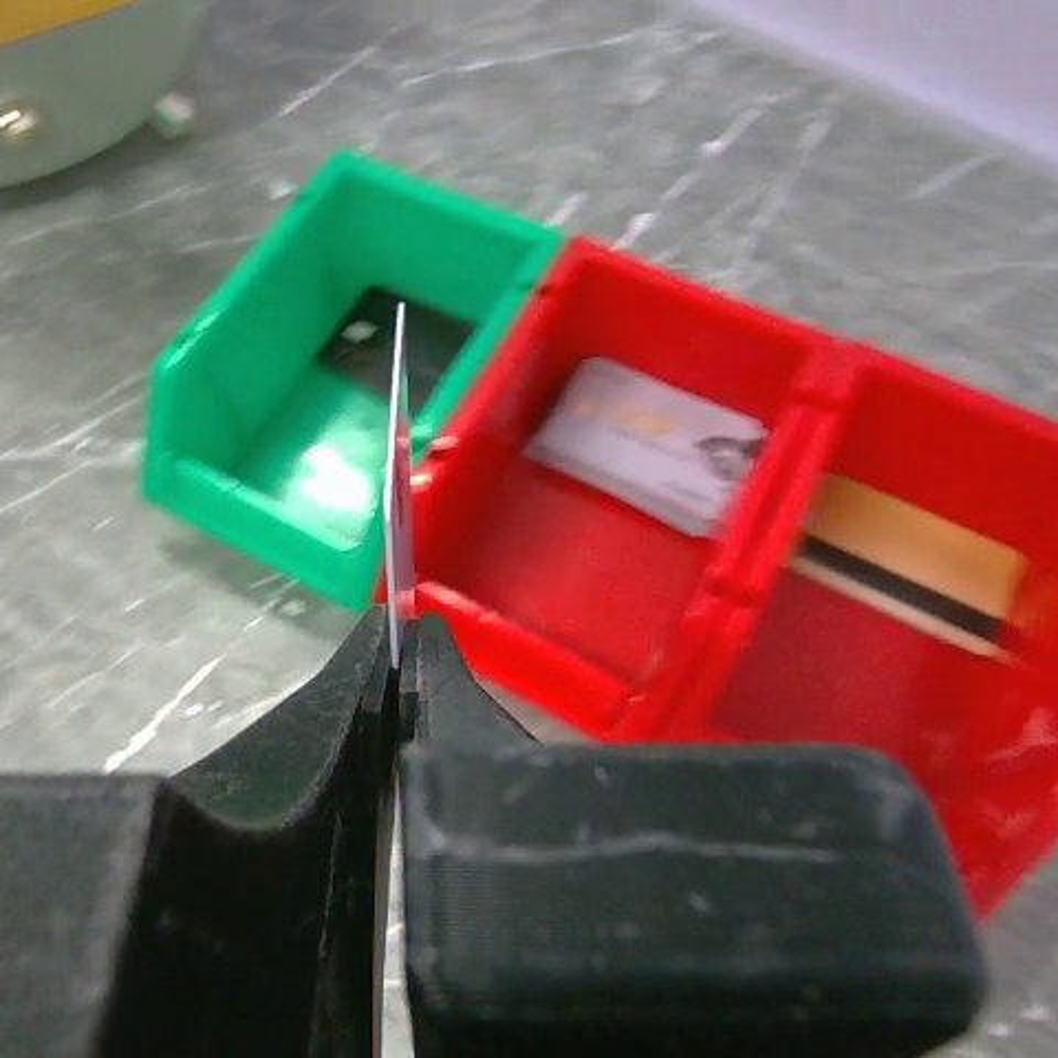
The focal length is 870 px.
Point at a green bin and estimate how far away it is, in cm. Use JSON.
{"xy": [270, 419], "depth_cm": 43.0}
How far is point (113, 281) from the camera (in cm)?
48.0
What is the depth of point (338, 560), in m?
0.350
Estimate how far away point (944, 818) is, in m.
0.322
